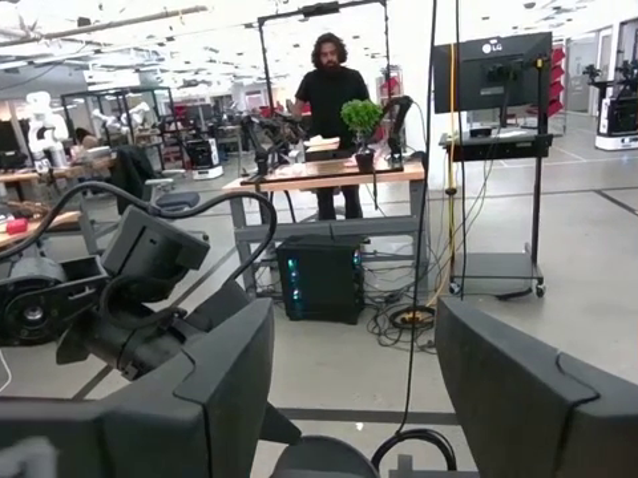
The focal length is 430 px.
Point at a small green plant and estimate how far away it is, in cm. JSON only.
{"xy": [360, 112], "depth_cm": 247.9}
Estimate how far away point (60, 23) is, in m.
4.96
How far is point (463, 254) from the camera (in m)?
2.89
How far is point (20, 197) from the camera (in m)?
3.41
